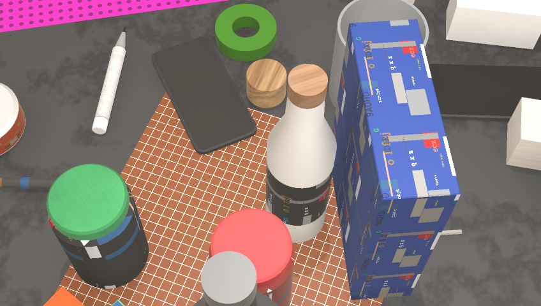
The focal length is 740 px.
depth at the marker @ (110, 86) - 0.813 meters.
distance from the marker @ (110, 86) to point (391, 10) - 0.316 meters.
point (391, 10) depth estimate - 0.777 meters.
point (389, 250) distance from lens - 0.607 meters.
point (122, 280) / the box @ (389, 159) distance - 0.295 meters.
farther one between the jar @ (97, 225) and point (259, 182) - Point (259, 182).
